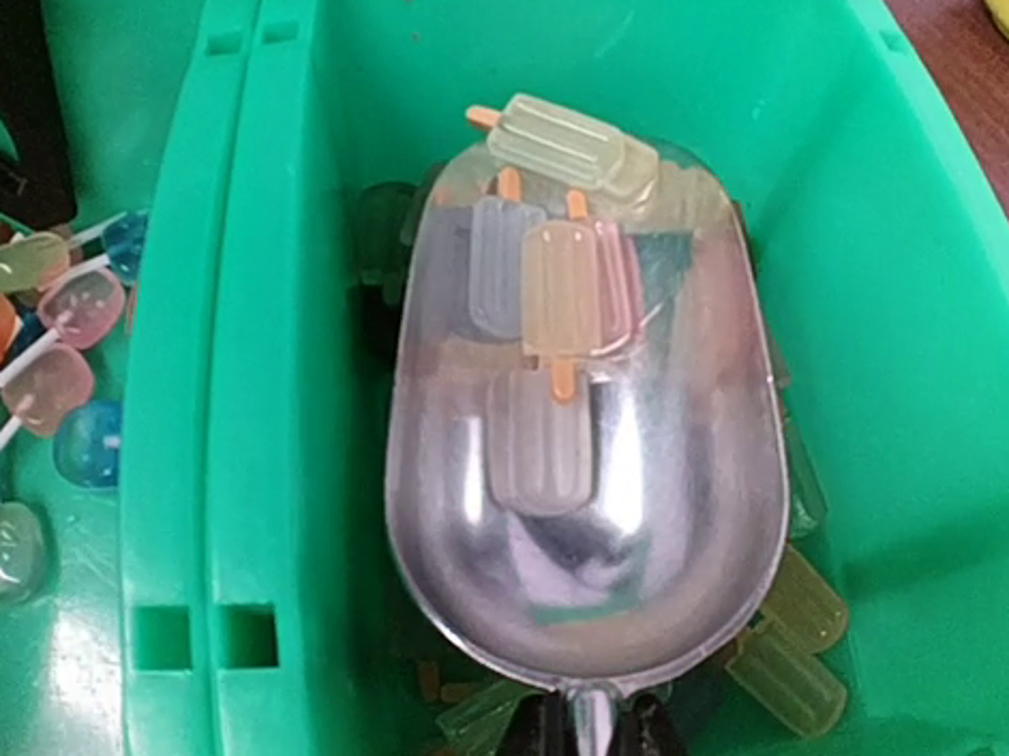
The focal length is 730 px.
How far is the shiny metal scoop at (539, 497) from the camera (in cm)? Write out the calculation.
Physical span ~ 5.7 cm
Endpoints: (387, 485), (784, 517)
Span in the image = sqrt((784 - 387)**2 + (517 - 485)**2) = 398 px
Depth = focal length * physical span / span in the image = 730 * 5.7 / 398 = 10.5 cm
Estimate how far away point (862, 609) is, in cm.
14.0
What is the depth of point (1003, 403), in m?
0.102
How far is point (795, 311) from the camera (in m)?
0.164
